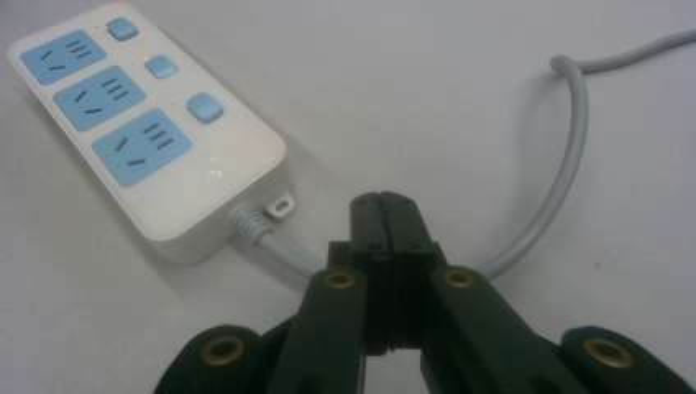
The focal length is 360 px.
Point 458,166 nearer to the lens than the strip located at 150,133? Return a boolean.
false
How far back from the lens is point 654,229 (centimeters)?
17.9 centimeters or so.
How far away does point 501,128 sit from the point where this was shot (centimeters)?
The camera is 20.8 centimeters from point 501,128.
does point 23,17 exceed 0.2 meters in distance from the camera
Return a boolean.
true
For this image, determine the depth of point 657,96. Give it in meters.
Looks like 0.225 meters.
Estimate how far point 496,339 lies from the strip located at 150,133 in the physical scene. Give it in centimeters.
16.5 centimeters
